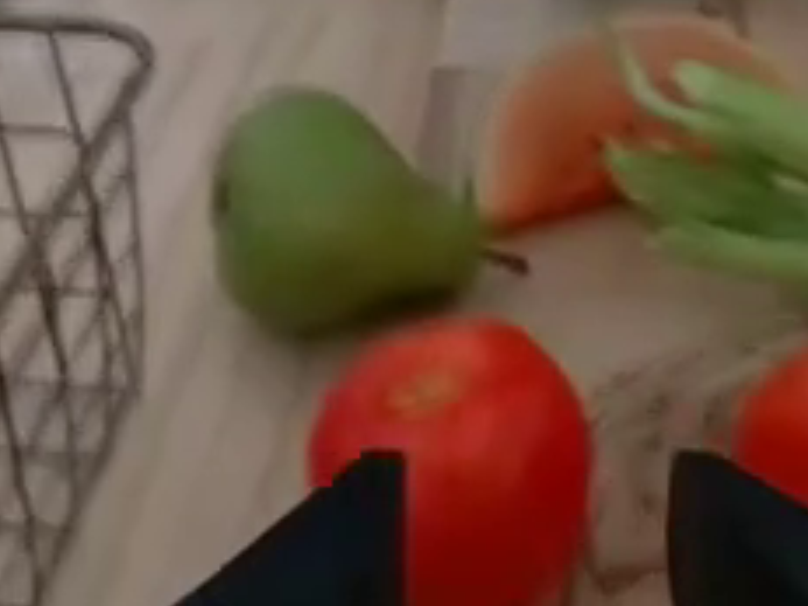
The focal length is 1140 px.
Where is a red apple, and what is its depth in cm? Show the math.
Pixel: (445, 464)
Opposite edges: (377, 342), (555, 593)
Span in the image = sqrt((555 - 377)^2 + (593 - 342)^2) = 308 px
Real span ≈ 7.7 cm
Distance from the camera = focal length * real span / span in the image = 1140 * 7.7 / 308 = 28.5 cm
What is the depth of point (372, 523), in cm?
8.7
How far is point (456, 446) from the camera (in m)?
0.262
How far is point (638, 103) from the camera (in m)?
0.415
